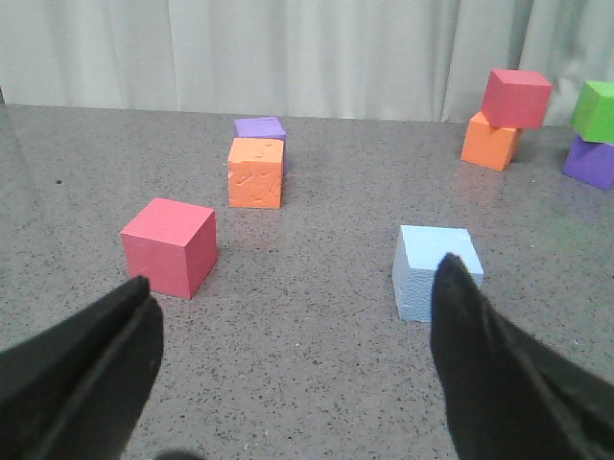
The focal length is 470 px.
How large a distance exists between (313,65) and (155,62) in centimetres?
25.0

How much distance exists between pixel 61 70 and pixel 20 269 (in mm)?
439

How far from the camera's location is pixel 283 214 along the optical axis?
1.790 ft

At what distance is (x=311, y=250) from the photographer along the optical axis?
1.605ft

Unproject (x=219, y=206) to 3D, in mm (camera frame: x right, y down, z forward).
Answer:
(-104, -3, 554)

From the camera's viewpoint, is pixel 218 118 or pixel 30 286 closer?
pixel 30 286

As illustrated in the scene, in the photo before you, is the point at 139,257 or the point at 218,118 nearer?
the point at 139,257

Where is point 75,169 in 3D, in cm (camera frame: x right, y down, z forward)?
(-30.2, -5.2, 61.6)

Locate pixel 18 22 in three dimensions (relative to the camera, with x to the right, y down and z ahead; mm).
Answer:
(-445, -287, 728)

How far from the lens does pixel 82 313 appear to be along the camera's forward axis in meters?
0.085

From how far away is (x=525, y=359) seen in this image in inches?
3.02

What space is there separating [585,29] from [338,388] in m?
0.680

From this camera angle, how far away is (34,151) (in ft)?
2.135

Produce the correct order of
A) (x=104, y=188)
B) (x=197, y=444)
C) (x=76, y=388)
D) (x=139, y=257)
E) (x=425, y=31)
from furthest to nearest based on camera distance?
(x=425, y=31), (x=104, y=188), (x=139, y=257), (x=197, y=444), (x=76, y=388)

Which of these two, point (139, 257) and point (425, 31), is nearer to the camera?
point (139, 257)

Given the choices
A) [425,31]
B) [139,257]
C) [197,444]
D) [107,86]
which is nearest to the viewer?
[197,444]

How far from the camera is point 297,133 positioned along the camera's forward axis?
2.423 feet

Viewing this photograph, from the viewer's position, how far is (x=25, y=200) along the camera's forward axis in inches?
21.62

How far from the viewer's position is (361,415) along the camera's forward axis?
1.097 feet

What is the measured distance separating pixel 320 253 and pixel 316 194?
0.119 metres

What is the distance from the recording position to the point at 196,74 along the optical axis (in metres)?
0.761

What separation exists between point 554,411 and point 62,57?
0.849m

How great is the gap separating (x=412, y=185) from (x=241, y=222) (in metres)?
0.231
